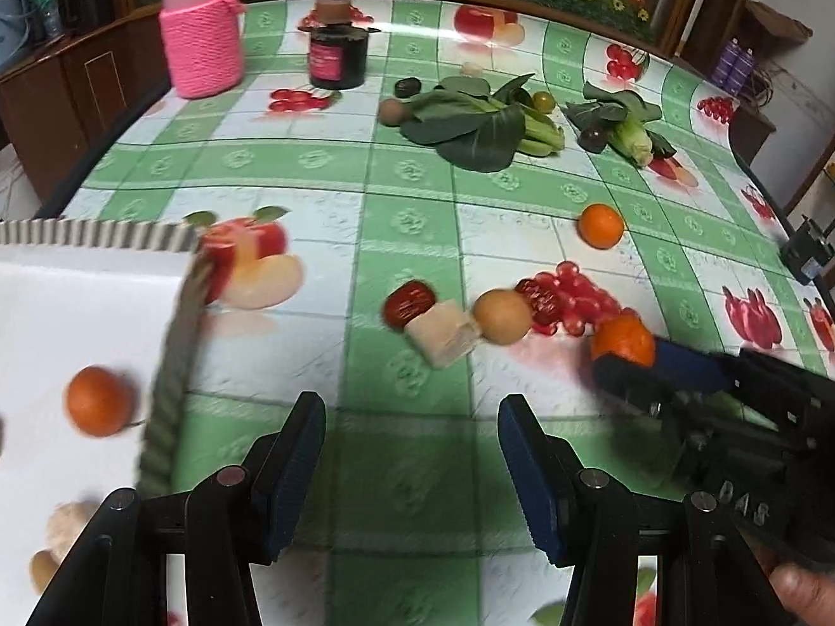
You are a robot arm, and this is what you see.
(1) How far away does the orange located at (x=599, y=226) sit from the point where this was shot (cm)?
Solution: 22.7cm
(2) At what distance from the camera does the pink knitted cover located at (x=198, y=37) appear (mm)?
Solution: 250mm
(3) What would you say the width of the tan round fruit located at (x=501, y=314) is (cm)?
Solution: 2.6cm
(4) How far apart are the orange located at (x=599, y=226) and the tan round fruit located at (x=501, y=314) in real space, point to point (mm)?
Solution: 111mm
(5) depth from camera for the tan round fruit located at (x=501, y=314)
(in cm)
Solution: 17.5cm
